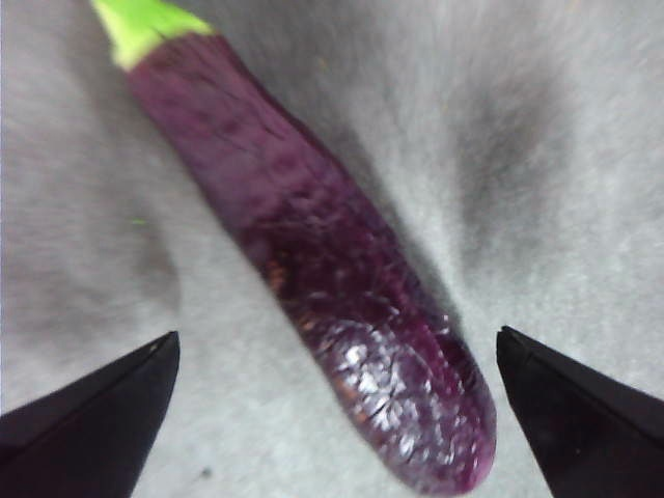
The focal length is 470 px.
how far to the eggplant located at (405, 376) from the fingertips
0.021 metres
